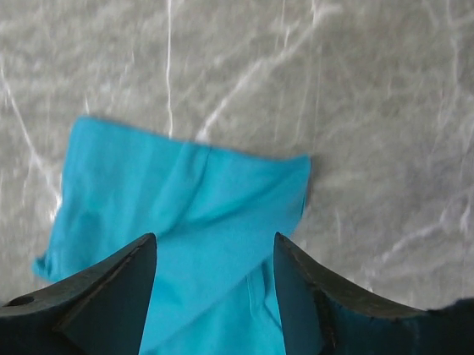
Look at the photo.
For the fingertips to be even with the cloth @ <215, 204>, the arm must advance 9.0 cm.
